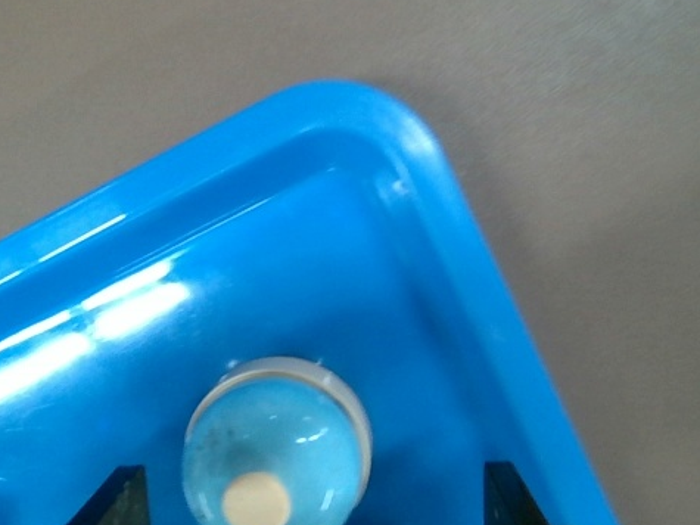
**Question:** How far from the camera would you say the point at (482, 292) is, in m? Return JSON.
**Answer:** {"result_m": 0.168}

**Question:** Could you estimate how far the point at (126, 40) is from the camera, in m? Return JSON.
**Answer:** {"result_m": 0.197}

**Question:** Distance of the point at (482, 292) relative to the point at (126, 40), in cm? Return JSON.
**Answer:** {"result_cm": 14.8}

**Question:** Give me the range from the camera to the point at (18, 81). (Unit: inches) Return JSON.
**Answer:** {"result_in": 7.9}

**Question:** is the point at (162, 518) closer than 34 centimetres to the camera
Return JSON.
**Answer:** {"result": true}

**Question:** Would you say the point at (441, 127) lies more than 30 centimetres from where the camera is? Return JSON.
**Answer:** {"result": false}

